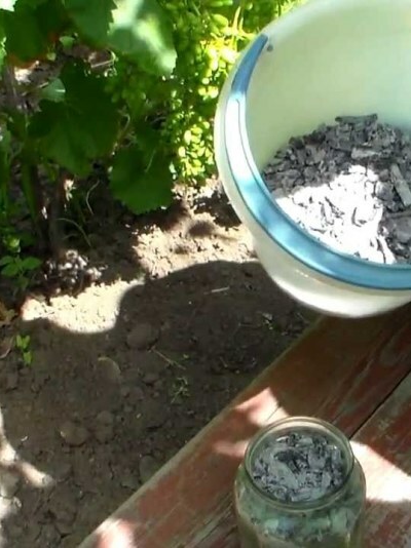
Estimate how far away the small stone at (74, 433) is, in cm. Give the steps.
Edge pixels: (59, 433), (89, 433)
Actual span: about 6.7 cm
Apparent span = 89 - 59 = 30 px
Focal length: about 960 px
Depth = focal length * actual span / apparent span = 960 * 6.7 / 30 = 214.4 cm
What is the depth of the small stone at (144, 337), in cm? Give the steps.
Edge pixels: (126, 335), (158, 335)
Actual span: about 7.7 cm
Apparent span = 158 - 126 = 32 px
Depth = focal length * actual span / apparent span = 960 * 7.7 / 32 = 231.0 cm
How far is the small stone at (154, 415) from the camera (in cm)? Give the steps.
Edge pixels: (135, 414), (168, 414)
Actual span: about 7.6 cm
Apparent span = 168 - 135 = 33 px
Depth = focal length * actual span / apparent span = 960 * 7.6 / 33 = 221.1 cm
